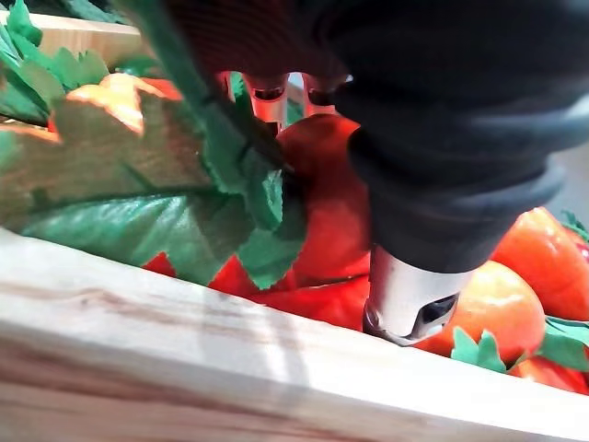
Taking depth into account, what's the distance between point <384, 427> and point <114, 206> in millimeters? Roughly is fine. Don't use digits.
Ninety millimetres.

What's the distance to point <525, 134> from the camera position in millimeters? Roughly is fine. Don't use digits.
Forty-nine millimetres.

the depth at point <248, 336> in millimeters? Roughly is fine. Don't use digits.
Seventy millimetres.

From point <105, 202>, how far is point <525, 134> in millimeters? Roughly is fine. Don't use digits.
Ninety-four millimetres.

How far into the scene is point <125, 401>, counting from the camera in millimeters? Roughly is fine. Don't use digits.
Sixty-seven millimetres.

